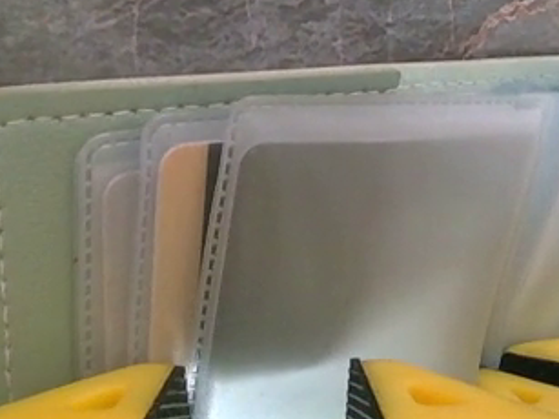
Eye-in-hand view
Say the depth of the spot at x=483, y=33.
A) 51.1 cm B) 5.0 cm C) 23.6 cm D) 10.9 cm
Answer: D)
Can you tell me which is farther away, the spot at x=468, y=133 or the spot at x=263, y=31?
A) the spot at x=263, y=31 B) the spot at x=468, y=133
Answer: B)
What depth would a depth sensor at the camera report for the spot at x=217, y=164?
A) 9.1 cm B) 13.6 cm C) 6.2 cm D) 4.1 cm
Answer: A)
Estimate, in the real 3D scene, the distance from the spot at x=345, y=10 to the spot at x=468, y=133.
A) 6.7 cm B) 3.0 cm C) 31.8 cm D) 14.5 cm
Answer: B)
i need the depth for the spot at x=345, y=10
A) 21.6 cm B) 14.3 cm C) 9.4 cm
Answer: C)
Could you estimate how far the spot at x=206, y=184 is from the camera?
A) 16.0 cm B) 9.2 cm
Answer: B)
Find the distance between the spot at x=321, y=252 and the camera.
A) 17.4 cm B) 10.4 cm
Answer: B)
